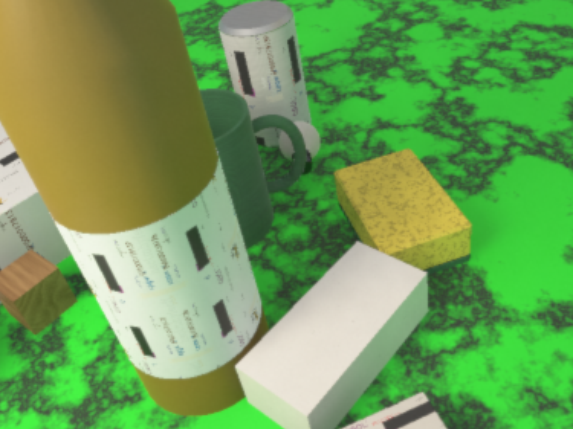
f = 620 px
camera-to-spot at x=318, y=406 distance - 33.6 centimeters
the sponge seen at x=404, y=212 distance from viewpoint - 43.5 centimeters
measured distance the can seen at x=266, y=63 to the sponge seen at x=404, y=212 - 18.5 centimeters
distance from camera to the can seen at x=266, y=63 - 52.2 centimeters
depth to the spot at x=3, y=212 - 46.0 centimeters
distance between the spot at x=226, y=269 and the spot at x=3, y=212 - 22.1 centimeters
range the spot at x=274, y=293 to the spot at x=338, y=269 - 6.5 centimeters
